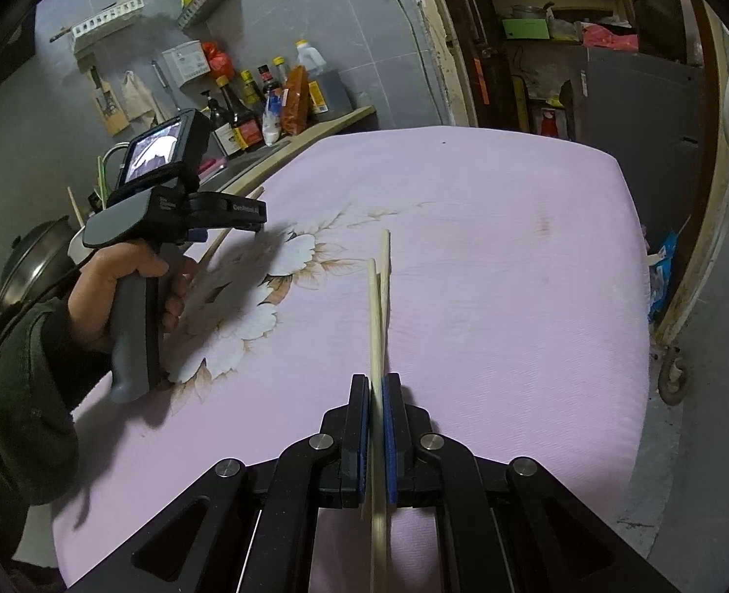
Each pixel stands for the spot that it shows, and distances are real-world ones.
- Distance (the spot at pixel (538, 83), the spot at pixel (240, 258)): 1903 millimeters
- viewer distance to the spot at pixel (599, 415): 85 millimeters
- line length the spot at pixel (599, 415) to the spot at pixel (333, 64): 897 millimeters
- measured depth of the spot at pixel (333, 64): 639 millimeters
